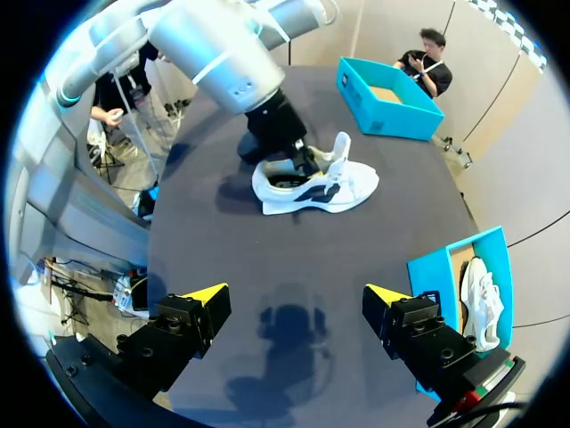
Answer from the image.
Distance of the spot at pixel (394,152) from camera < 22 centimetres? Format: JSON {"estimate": false}
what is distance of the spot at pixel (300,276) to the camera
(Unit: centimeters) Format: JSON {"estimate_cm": 37.3}
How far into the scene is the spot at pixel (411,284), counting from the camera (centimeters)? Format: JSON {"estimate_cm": 36.7}
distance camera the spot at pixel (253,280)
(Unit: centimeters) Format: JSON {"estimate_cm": 36.6}
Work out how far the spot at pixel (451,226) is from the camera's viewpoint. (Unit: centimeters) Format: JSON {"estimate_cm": 42.6}
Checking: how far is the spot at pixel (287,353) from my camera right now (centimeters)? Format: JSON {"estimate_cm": 31.0}
